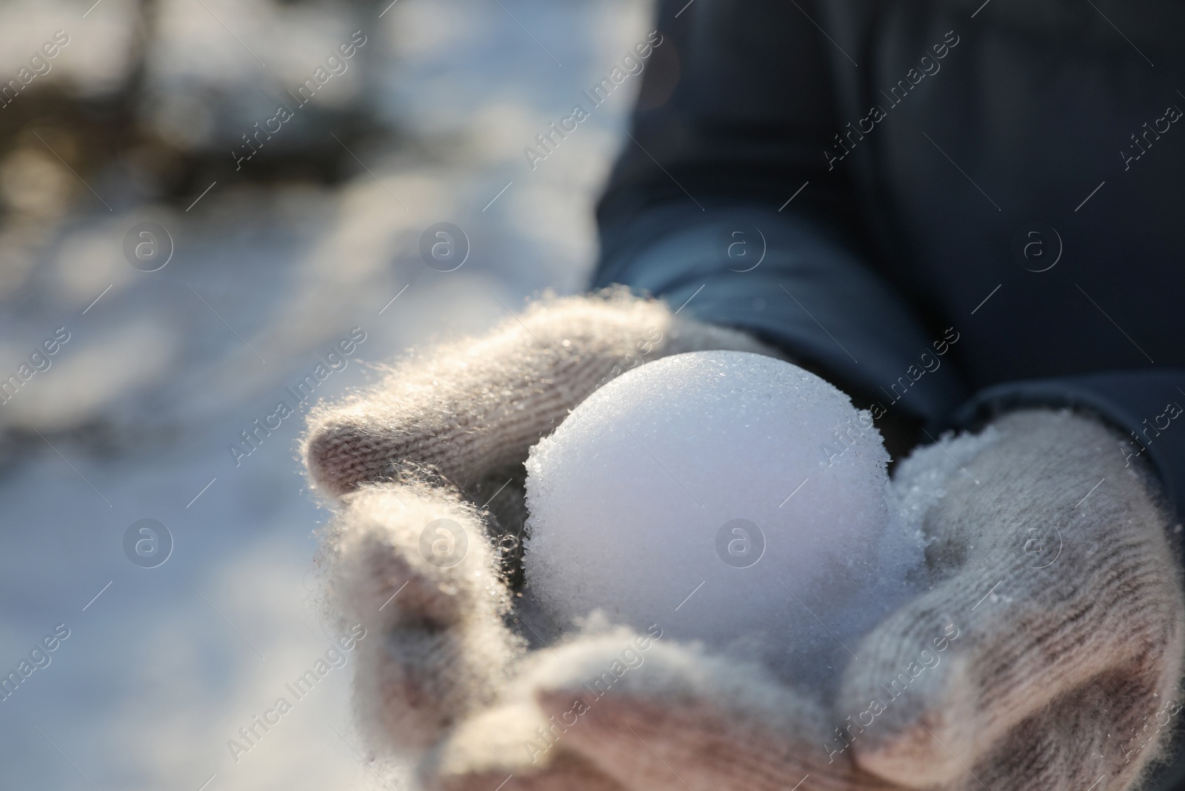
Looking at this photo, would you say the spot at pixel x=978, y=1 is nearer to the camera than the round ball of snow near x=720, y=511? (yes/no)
no
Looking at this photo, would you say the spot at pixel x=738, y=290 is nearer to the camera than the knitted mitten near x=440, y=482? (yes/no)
no
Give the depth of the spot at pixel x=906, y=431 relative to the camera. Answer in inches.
Roughly 12.7 inches.
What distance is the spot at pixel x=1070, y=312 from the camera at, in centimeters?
Around 31.2 centimeters.
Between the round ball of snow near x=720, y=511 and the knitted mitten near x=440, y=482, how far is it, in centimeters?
approx 6.3 centimeters
